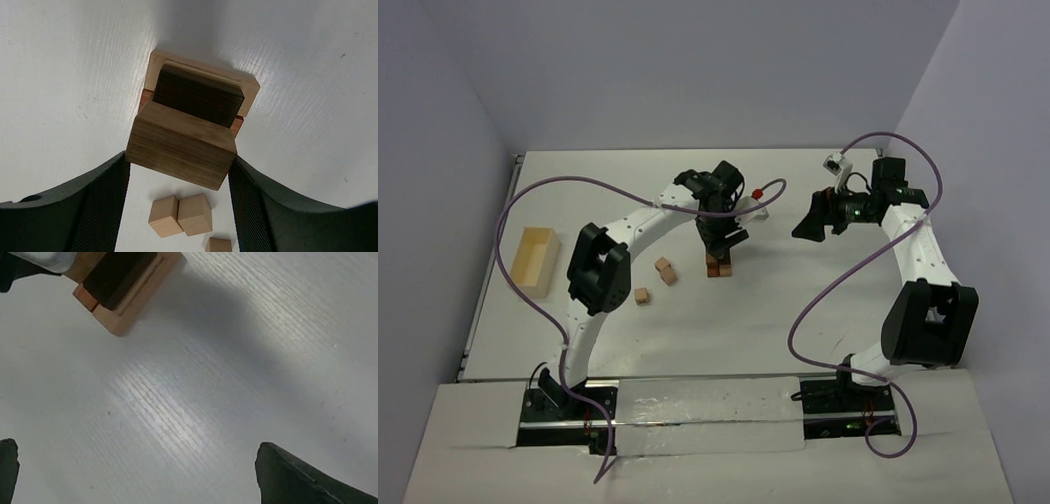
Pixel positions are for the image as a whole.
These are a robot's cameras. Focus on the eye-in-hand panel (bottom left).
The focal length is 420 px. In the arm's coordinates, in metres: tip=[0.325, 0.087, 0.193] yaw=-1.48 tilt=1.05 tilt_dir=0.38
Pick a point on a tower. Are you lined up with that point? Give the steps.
Tower: pixel (121, 271)
Going straight down, the gripper lands at: (256, 446)
Offset right in the picture ≈ -0.090 m
Offset up in the picture ≈ 0.136 m
Picture right, in the arm's axes = (cos(yaw), sin(yaw)) = (cos(-1.48), sin(-1.48)) = (0.091, -0.996)
Picture up, in the arm's axes = (-sin(yaw), cos(yaw)) = (0.996, 0.091)
Move = offset right × picture right + offset up × picture up = -0.090 × (0.091, -0.996) + 0.136 × (0.996, 0.091) = (0.127, 0.102) m
New position = tip + move = (0.325, 0.087) + (0.127, 0.102) = (0.452, 0.189) m
Distance to move = √(0.127² + 0.102²) = 0.163 m
Lined up (within 0.02 m)? 0.163 ≥ 0.02, so no
